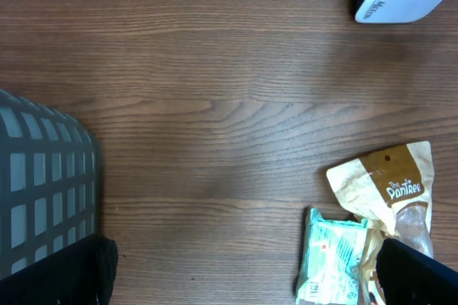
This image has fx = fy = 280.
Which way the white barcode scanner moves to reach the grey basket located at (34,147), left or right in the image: left.
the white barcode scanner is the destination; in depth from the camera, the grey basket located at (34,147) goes farther
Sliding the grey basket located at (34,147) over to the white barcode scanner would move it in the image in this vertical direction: up.
